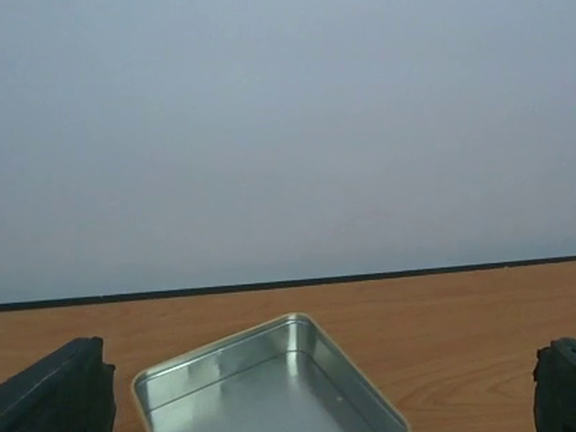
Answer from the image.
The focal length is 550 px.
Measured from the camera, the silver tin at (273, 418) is 52.6 cm away.
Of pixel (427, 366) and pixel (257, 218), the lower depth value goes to pixel (427, 366).
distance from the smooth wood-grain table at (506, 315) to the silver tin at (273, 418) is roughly 30.6 cm
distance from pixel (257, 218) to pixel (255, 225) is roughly 1.1 cm
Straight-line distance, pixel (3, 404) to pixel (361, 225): 65.6 cm.
